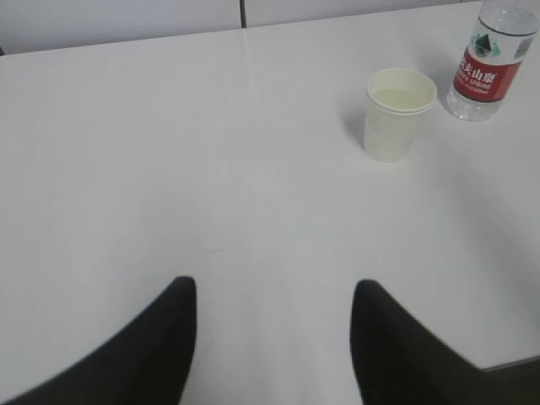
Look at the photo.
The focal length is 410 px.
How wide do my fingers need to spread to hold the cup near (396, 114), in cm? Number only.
5.8
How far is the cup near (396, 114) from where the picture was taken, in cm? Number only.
40.5
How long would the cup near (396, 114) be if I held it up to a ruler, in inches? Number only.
3.9
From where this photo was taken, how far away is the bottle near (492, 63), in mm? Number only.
456
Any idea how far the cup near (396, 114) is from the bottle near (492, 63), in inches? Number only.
5.7
